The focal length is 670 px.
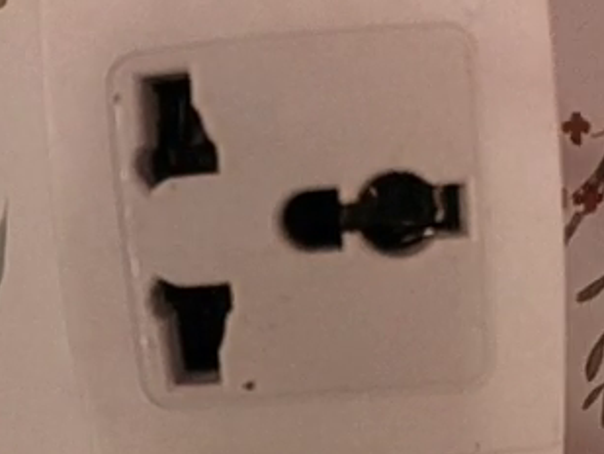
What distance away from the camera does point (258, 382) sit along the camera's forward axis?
0.062 m

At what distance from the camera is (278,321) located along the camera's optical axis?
0.061 metres

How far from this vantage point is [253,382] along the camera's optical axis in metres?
0.062

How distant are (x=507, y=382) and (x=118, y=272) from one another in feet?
0.126

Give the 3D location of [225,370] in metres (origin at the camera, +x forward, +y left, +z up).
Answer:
(0.062, 0.007, -0.014)

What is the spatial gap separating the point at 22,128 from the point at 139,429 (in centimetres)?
5.8

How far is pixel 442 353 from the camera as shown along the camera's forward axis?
6.0 centimetres

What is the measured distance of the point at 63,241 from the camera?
63mm

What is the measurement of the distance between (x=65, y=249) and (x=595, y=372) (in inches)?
2.87

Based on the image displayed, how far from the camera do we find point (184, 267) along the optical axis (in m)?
0.062

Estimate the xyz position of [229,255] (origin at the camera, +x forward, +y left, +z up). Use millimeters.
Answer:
(61, 7, -3)

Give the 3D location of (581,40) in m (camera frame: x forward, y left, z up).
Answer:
(0.084, -0.038, 0.026)

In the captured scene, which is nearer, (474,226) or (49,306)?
(474,226)

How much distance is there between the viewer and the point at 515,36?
56 mm

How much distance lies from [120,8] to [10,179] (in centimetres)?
5.2

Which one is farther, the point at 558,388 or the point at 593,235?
the point at 593,235

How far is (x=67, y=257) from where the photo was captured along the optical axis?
6.3 cm

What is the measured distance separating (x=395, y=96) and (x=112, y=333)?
0.115 ft

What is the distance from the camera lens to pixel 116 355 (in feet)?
0.208

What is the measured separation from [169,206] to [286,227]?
11 millimetres

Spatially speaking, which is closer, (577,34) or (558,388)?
(558,388)
